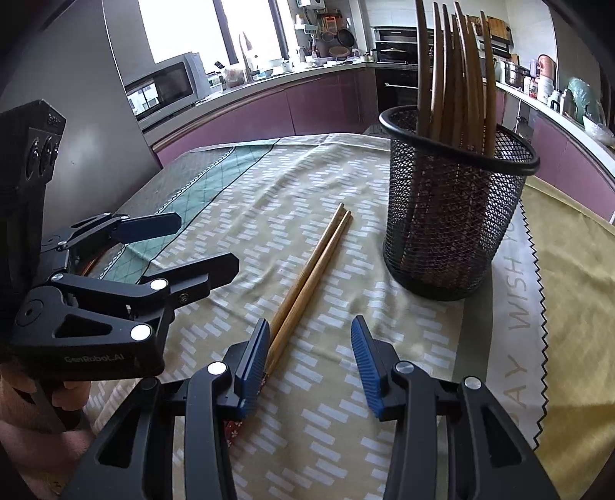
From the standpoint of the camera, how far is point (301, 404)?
0.360 ft

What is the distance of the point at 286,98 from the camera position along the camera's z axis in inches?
37.33

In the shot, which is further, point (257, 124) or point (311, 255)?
point (257, 124)

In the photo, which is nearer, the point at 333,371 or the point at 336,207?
the point at 333,371

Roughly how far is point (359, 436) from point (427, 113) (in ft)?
0.605

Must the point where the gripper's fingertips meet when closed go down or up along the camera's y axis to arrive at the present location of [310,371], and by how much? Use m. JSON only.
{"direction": "down", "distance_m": 0.021}

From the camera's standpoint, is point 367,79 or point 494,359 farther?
point 367,79

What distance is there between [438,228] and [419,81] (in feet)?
0.316

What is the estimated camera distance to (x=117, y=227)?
4.85 inches

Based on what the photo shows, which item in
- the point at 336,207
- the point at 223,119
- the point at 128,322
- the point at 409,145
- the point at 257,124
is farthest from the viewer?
the point at 257,124

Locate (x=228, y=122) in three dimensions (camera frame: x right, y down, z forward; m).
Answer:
(-0.299, -0.537, 0.724)

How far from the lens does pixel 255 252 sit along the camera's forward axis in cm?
18.9

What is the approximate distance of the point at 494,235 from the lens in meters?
0.092

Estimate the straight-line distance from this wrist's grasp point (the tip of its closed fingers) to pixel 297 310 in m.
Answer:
0.019

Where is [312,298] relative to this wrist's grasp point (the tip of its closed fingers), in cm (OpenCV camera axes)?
(0.1, -1.6, 2.3)

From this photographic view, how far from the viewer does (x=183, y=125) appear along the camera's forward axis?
0.574 m

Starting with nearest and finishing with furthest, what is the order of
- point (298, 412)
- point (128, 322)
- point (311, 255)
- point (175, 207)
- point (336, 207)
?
1. point (128, 322)
2. point (298, 412)
3. point (311, 255)
4. point (336, 207)
5. point (175, 207)

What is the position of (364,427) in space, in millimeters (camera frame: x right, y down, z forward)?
(27, 81, 96)

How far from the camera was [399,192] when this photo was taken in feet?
0.369

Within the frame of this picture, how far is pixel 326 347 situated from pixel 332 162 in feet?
0.725

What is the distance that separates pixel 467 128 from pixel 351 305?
13.4 cm

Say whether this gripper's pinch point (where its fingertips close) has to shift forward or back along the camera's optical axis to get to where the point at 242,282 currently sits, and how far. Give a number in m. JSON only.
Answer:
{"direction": "forward", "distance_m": 0.042}

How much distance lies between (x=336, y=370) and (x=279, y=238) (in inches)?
4.61

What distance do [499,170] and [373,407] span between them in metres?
0.099

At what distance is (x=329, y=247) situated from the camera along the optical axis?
0.172 meters

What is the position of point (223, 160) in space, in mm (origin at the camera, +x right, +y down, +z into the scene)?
(-143, -176, 347)

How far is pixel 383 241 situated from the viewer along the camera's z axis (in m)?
0.173
